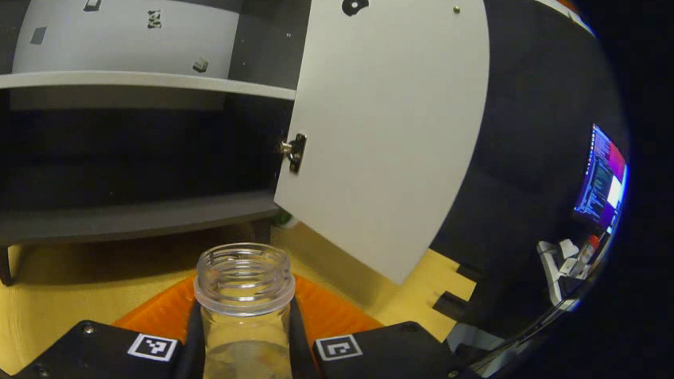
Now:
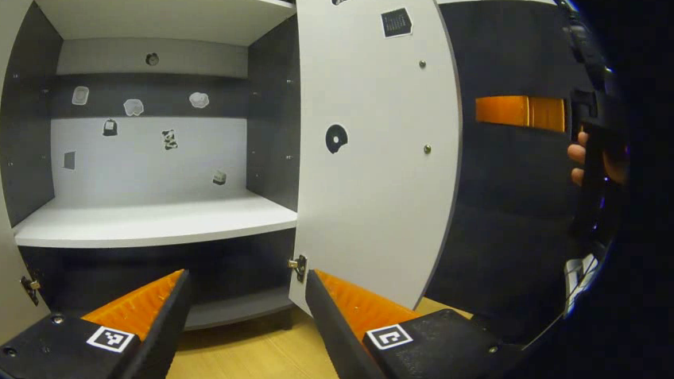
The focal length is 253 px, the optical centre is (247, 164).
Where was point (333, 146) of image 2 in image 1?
[351, 10]
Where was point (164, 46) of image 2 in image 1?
out of view
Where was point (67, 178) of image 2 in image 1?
[30, 53]
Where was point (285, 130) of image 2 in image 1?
[288, 14]
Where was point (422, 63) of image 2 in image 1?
out of view
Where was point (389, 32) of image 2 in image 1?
out of view
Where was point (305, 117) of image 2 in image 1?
out of view
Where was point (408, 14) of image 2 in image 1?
out of view
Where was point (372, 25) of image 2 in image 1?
out of view
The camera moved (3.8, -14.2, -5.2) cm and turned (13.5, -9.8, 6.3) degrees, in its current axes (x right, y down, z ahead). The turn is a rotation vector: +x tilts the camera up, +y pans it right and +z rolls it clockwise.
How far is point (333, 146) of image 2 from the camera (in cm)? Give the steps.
Match in image 1: (351, 10)
Lens distortion: too large to triangulate
Depth ≈ 32.4 cm
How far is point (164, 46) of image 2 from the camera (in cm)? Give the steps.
Match in image 1: out of view, so can't triangulate
Depth ≈ 53.0 cm
